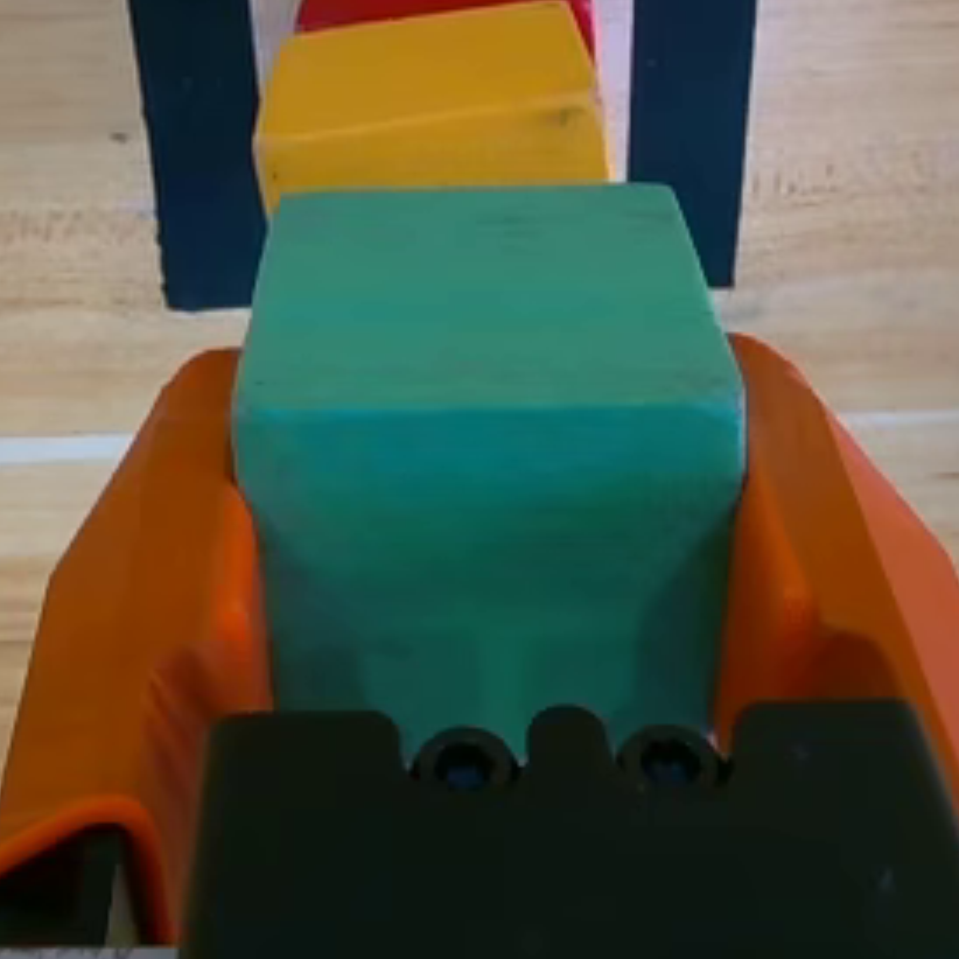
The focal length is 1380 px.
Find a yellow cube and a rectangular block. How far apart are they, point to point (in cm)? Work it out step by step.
Yellow cube: pixel (481, 96), depth ≈ 15.2 cm
Rectangular block: pixel (488, 390), depth ≈ 11.0 cm
Difference in the image plane ≈ 3.0 cm
Depth difference = 15.2 − 11.0 = 4.2 cm
Distance = √(difference in the image plane² + depth difference²) = √(3.0² + 4.2²) = 5.2 cm
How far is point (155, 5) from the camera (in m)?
0.225
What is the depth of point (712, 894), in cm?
6.8
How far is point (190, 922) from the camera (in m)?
0.068
